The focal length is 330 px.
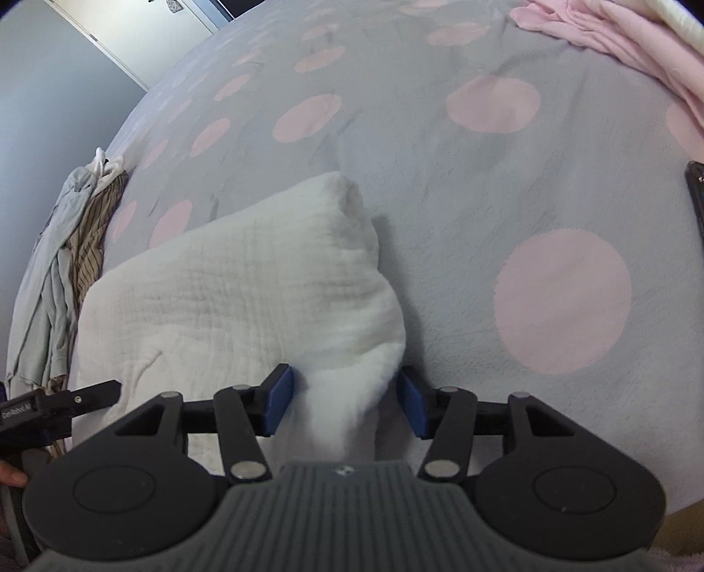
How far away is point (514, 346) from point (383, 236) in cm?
9.5

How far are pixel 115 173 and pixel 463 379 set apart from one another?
2.066 feet

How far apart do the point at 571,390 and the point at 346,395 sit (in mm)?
96

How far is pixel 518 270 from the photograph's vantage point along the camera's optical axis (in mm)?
143

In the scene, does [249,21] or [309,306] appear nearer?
[309,306]

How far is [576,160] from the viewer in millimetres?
146

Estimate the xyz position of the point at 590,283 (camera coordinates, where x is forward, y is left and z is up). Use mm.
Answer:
(124, -114, 6)

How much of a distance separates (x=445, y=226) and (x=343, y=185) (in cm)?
6.3

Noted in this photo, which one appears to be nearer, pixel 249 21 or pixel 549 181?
pixel 549 181

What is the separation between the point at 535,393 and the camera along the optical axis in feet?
0.397

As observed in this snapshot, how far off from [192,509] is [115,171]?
0.634 metres

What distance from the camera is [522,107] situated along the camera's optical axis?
0.578 ft

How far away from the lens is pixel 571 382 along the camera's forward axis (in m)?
0.114

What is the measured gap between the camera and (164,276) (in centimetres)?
16.9

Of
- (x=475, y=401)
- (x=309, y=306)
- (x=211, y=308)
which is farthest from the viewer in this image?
(x=211, y=308)

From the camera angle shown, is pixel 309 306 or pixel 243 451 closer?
pixel 243 451

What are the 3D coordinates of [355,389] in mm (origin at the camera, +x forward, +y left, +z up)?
(111, -3, -32)

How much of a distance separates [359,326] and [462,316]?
55mm

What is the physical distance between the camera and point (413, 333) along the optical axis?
6.16 inches

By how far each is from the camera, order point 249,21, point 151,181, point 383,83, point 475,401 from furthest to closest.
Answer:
point 249,21 > point 151,181 > point 383,83 > point 475,401

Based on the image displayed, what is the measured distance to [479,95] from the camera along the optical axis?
196mm

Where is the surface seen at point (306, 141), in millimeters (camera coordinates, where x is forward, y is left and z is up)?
(264, 36, 135)

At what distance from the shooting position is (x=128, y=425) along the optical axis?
65 mm
